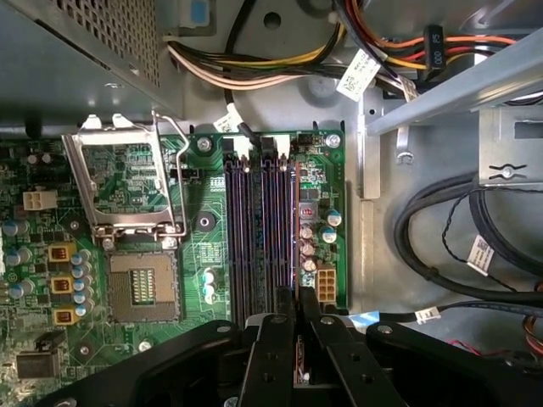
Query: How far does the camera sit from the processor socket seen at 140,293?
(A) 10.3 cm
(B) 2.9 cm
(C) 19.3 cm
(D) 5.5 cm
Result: C
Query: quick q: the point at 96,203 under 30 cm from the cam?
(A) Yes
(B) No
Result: A
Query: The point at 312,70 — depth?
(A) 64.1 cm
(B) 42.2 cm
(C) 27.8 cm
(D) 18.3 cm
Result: D
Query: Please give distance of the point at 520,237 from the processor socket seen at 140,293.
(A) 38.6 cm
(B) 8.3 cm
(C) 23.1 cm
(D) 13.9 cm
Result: C
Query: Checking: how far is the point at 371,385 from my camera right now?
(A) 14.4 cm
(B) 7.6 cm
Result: B
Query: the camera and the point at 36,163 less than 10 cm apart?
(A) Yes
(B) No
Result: B
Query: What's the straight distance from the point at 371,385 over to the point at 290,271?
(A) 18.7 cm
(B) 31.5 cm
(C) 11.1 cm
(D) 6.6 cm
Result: C
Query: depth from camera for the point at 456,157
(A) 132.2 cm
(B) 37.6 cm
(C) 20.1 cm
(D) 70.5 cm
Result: C
